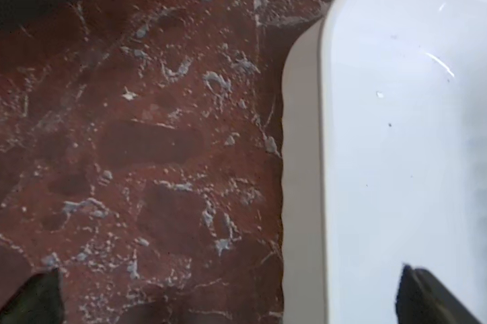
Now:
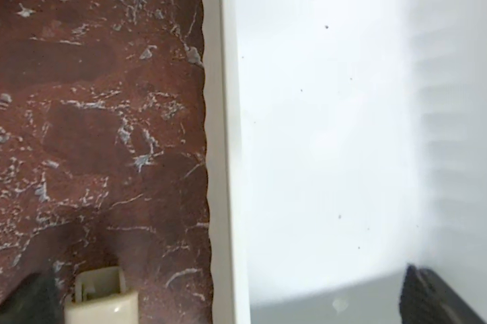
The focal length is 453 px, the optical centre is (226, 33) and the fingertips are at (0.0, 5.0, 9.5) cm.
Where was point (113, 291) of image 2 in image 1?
out of view
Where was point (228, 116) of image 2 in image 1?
[326, 208]
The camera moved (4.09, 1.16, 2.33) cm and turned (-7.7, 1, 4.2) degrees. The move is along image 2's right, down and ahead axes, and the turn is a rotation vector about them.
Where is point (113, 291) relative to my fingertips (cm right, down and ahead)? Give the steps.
In image 1: out of view, so can't triangulate
Estimated depth ≈ 19.2 cm
Right of the camera ≈ -4.8 cm
Down from the camera ≈ 10.3 cm
Offset = (right, down, depth) - fingertips = (-4.8, 10.3, 19.2) - (0.0, 5.0, 9.5) = (-4.8, 5.3, 9.7) cm
Between the fingers? no
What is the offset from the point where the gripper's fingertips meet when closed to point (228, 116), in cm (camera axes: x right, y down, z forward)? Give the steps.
In image 1: (326, 208)
Lens distortion: small
With the camera's turn undone = (326, 208) rotated by (7.7, -1, -4.2) degrees = (324, 134)
Shift in x = 324 - 228 = 96 px
Pixels from centre = 324 - 226 = 98 px
Depth = (focal length · move right - pixels from centre · move ahead) / shift = (453 · 4.09 - 98 · 2.33) / 96 = (1852.77 - 228.34) / 96 = 1624.43 / 96 = 16.9 cm
Right of the camera ≈ 0.1 cm
Down from the camera ≈ 2.9 cm
Offset = (right, down, depth) - fingertips = (0.1, 2.9, 16.9) - (0.0, 5.0, 9.5) = (0.1, -2.1, 7.4) cm
Between the fingers? no
